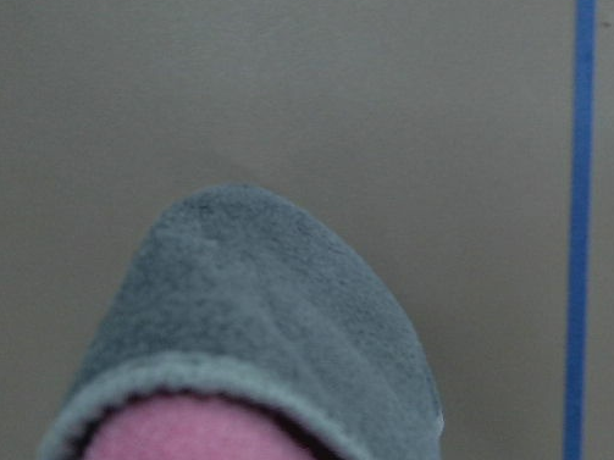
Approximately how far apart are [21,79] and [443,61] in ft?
0.526

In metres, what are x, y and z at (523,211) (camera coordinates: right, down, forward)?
(0.095, -0.008, 0.249)

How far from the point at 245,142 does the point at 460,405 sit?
146mm

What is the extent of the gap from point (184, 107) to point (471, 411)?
0.576 feet

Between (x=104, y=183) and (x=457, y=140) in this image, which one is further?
(x=457, y=140)

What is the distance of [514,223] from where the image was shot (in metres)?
0.248

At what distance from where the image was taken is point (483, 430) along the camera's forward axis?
0.248 meters

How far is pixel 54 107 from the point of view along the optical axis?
7.79 inches

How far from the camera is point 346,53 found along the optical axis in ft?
0.739

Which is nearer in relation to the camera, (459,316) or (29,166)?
(29,166)

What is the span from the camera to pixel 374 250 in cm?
23.1

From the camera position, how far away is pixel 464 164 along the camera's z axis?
0.241 meters

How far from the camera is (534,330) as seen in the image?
0.253 meters

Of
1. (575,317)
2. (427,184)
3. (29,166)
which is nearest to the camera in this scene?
(29,166)

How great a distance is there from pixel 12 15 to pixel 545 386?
0.261m

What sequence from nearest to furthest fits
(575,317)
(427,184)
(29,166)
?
1. (29,166)
2. (427,184)
3. (575,317)

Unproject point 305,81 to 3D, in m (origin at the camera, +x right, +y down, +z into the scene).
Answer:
(0.000, -0.058, 0.221)

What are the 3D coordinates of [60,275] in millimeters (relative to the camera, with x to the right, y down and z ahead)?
(-87, 16, 200)

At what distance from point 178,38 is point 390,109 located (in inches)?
3.38

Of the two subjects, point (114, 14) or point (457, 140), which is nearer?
point (114, 14)

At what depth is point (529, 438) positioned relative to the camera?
254 mm

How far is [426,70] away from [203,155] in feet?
0.322

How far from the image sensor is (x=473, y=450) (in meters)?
0.247
